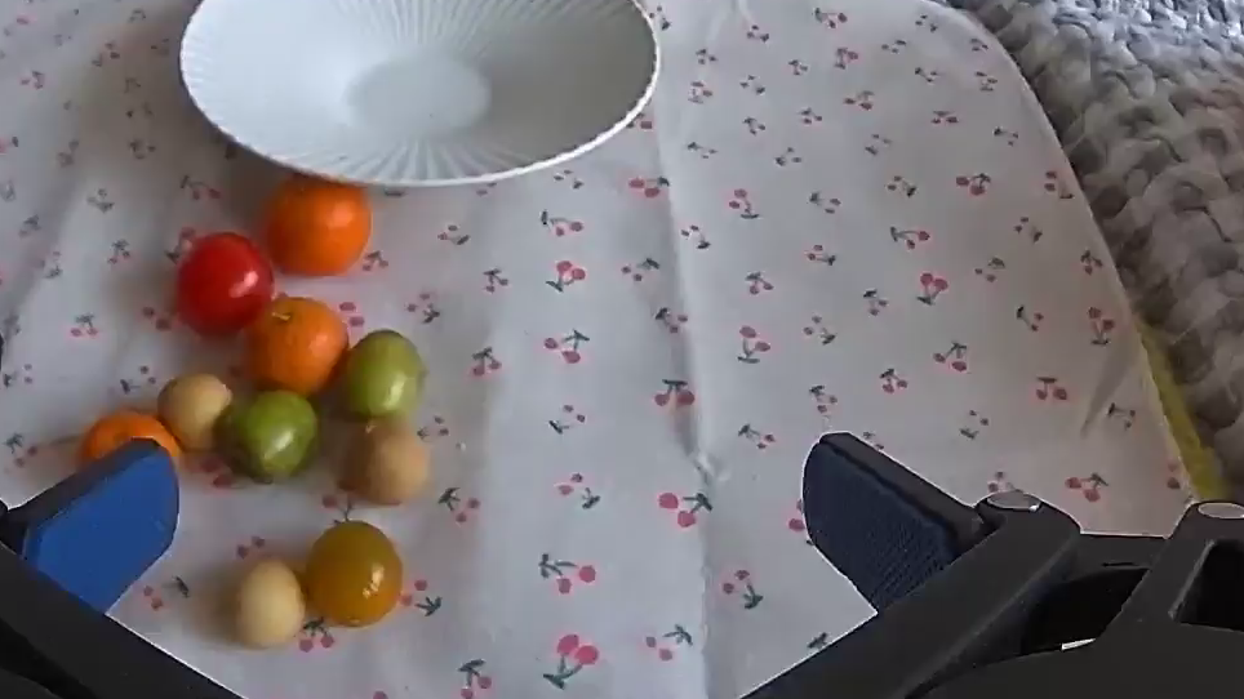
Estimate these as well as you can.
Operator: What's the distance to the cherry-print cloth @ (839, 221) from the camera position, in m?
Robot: 0.406 metres.
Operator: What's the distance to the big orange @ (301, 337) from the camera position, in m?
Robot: 0.319 metres.
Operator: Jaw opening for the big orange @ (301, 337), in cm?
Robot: 3.3 centimetres.
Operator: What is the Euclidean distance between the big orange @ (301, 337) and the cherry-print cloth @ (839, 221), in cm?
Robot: 23.7 centimetres.
